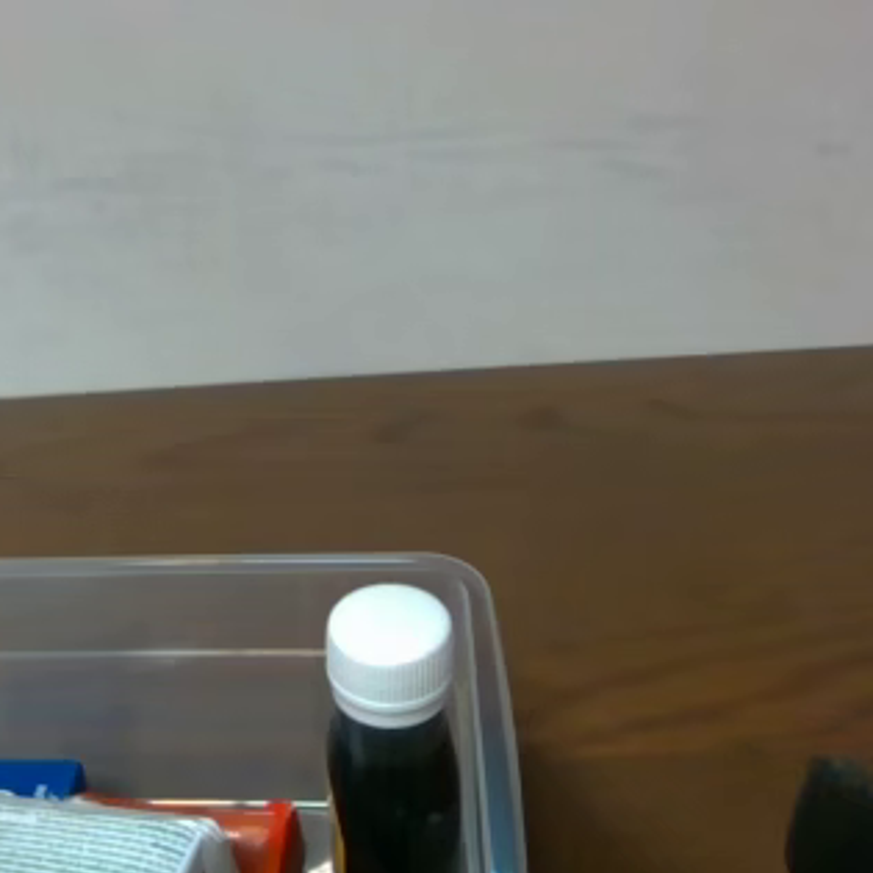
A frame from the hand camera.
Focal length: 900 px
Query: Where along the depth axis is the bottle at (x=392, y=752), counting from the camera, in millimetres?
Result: 198 millimetres or so.
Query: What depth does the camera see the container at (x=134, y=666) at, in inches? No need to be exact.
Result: 11 inches.
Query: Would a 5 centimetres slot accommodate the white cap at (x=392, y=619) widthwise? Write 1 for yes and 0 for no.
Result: 1
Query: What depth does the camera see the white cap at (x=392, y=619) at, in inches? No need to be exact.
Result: Estimated at 8 inches.
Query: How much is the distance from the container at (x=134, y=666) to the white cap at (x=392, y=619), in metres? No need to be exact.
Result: Roughly 0.11 metres.
